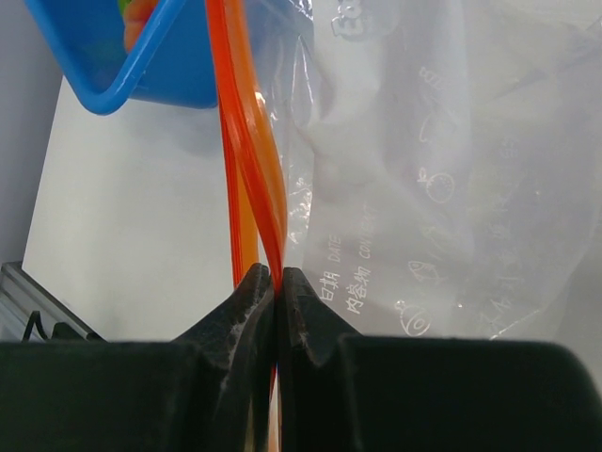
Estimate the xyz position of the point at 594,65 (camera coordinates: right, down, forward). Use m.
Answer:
(0.180, -0.099, 0.255)

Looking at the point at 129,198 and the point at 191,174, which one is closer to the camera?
the point at 191,174

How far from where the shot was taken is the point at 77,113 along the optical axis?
0.546 metres

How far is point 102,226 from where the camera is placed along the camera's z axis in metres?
0.505

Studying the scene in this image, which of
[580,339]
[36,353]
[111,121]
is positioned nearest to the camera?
[36,353]

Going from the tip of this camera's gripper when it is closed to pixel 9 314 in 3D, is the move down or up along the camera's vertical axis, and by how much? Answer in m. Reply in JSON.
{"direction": "down", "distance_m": 0.121}

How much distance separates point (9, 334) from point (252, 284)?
682 mm

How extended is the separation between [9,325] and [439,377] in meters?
0.759

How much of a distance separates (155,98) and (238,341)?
31.7 cm

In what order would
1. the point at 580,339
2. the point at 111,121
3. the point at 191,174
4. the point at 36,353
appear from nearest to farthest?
1. the point at 36,353
2. the point at 580,339
3. the point at 191,174
4. the point at 111,121

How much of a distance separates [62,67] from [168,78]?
0.097 m

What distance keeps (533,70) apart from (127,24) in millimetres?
351

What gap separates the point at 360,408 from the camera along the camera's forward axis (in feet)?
0.108

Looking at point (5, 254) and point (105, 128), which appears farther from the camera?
point (5, 254)

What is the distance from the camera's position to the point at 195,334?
8.7 centimetres

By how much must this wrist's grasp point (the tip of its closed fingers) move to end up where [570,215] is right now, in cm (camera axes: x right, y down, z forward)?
(17.7, -2.4, 10.9)

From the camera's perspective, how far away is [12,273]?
61.3 centimetres

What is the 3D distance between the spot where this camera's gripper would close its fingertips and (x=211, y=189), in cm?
28.1

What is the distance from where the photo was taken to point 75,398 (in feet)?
0.101

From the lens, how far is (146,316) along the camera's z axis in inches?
17.86

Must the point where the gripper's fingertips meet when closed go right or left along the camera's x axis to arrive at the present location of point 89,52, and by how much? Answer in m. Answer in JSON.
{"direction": "left", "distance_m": 0.185}

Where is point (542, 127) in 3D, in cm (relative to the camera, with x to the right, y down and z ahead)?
(15.6, -6.4, 26.7)

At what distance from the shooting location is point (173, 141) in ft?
1.456

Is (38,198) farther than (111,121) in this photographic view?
Yes

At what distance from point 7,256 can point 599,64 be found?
0.776 m

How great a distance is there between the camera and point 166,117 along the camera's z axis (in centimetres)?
45.1

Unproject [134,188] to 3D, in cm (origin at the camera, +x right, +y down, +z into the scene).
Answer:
(-20.0, -4.4, 47.5)
